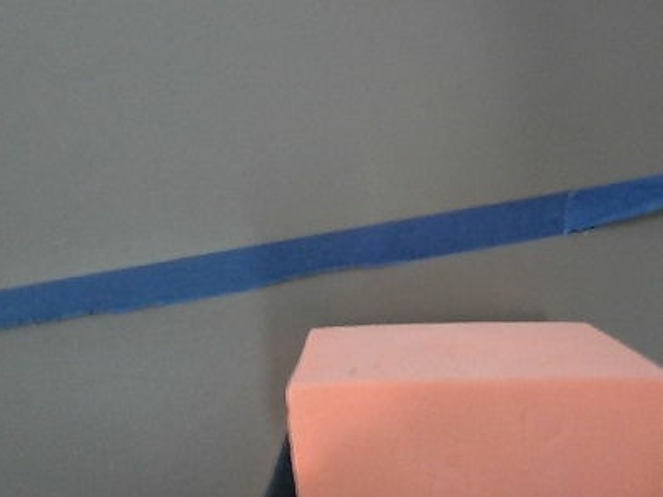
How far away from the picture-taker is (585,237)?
0.580 ft

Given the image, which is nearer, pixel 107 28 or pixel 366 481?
pixel 366 481

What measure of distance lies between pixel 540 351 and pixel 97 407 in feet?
0.341

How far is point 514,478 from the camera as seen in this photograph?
11.5 cm

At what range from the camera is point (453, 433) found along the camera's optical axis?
115mm

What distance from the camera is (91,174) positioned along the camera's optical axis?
17.9 cm

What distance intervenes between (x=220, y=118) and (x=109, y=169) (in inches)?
1.08

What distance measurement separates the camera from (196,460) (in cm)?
18.2

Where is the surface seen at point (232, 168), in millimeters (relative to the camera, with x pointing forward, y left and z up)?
(178, 22, 18)

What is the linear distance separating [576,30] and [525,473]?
0.107 metres

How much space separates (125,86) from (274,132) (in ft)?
0.112

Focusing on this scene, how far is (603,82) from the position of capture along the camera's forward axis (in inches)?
6.88

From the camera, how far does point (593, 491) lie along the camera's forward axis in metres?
0.115

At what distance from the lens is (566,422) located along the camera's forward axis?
0.114m

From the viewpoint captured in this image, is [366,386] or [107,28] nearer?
[366,386]

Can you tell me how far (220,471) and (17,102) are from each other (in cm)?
9.5

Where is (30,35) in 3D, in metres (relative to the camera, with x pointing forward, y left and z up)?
(0.178, 0.065, 0.046)

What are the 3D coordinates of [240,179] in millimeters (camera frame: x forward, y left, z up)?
(178, 20, 16)

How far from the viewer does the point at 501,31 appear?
175 mm

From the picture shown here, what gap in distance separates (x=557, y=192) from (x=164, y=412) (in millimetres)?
105

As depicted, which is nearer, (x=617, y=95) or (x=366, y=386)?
(x=366, y=386)
